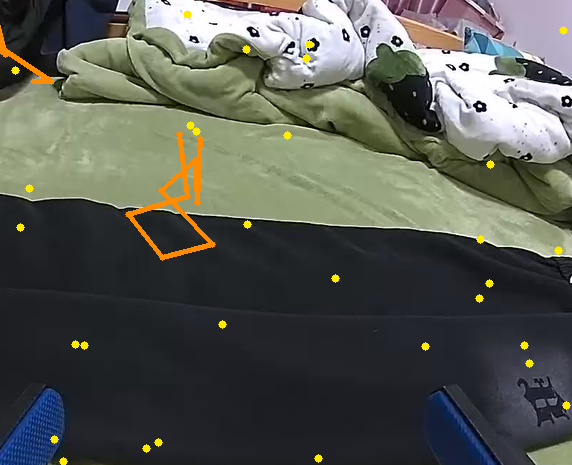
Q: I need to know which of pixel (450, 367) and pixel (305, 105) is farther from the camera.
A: Of pixel (450, 367) and pixel (305, 105), the more remote from the camera is pixel (305, 105).
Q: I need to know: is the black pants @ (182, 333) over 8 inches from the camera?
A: yes
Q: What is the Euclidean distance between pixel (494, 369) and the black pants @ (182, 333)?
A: A straight line from pixel (494, 369) to the black pants @ (182, 333) would be 11.6 inches long.
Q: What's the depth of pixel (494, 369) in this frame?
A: From the lens, pixel (494, 369) is about 14.8 inches away.
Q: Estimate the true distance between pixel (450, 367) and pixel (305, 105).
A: The distance separating pixel (450, 367) and pixel (305, 105) is roughly 24.0 inches.
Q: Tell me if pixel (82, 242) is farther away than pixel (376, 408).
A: yes
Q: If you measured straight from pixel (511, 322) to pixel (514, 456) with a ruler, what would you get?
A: Straight-line distance, pixel (511, 322) to pixel (514, 456): 16.0 inches.
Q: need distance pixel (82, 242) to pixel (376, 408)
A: A string stretched from pixel (82, 242) to pixel (376, 408) would measure 13.0 inches.
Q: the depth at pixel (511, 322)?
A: The camera sees pixel (511, 322) at a depth of 16.9 inches.
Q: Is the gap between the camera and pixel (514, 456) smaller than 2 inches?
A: no
